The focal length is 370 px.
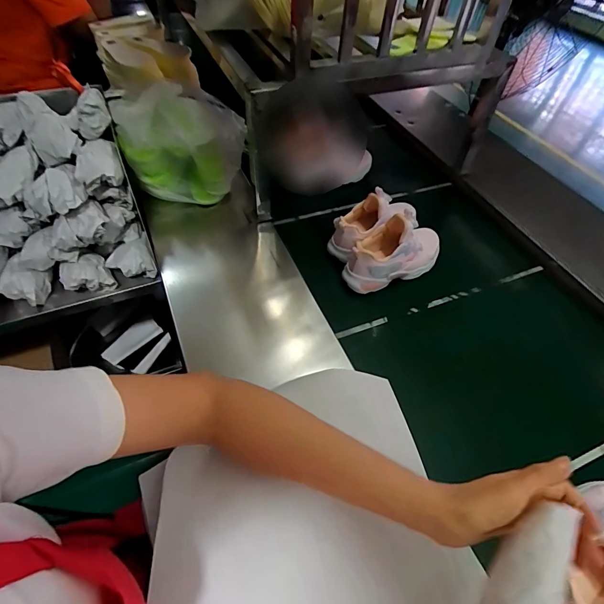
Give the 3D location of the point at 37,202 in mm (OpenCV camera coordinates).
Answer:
(-433, -163, 610)

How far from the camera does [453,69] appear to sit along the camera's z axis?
27.52 inches

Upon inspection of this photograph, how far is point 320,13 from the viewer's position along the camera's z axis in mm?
674

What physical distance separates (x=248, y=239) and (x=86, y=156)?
512 millimetres

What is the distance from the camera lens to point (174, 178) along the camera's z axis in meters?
0.774

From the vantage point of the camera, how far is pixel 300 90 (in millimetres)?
646

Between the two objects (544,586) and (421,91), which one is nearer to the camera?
(544,586)

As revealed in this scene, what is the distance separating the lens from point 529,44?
129.3 cm

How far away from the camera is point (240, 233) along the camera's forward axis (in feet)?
3.562

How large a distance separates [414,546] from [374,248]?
500mm

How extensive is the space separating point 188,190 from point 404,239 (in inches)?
17.98

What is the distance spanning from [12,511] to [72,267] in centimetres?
52.7

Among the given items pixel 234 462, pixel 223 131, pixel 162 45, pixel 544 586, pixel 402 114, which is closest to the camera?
pixel 544 586

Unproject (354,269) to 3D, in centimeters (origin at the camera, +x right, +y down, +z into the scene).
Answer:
(9.6, -5.8, 67.5)

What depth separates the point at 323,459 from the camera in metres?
0.344

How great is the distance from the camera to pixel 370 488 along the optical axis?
1.077 ft

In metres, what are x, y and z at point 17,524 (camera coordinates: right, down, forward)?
(-0.177, 0.139, 0.232)

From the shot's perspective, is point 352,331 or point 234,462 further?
point 352,331

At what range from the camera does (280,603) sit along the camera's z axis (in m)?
0.338

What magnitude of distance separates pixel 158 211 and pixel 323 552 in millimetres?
727

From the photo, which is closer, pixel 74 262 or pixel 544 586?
pixel 544 586

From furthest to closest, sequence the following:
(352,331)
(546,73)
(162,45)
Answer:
(546,73)
(162,45)
(352,331)

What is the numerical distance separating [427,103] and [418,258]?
2.306 feet
